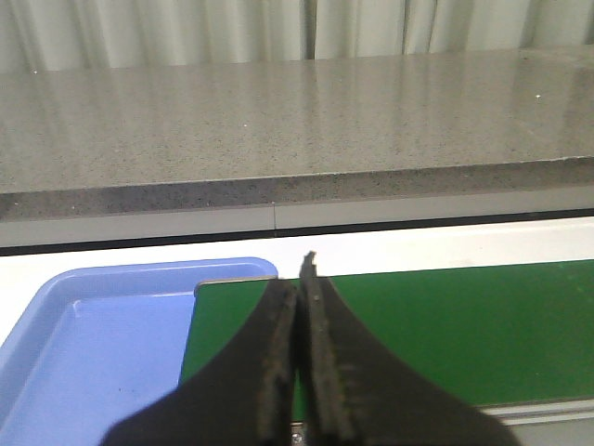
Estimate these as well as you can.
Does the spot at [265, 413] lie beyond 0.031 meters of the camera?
yes
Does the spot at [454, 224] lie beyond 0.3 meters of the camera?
yes
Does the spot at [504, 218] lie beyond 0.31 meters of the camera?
yes
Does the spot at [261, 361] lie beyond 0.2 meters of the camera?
no
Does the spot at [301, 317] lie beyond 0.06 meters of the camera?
yes
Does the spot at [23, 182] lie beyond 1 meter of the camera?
no
